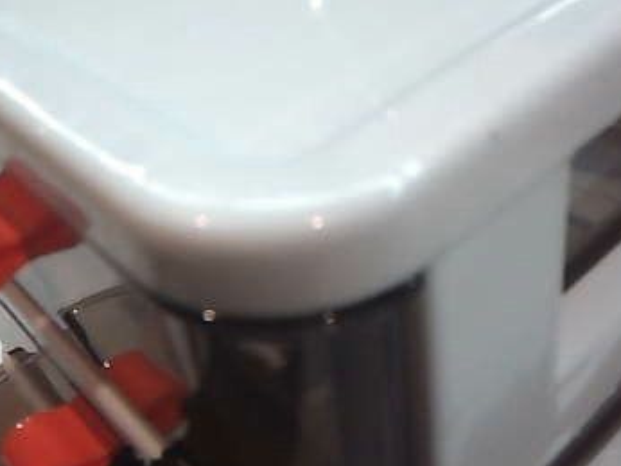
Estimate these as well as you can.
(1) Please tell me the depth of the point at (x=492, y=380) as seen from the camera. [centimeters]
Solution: Maybe 10.3 cm.
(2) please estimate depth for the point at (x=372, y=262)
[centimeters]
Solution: 7.4 cm.
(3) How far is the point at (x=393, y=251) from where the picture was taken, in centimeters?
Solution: The point at (x=393, y=251) sits about 7.5 cm away.
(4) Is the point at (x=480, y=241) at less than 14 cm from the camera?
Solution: yes
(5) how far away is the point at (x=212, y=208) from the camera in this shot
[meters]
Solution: Depth: 0.071 m.
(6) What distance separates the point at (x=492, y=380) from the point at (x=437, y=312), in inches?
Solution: 0.8 in or so.
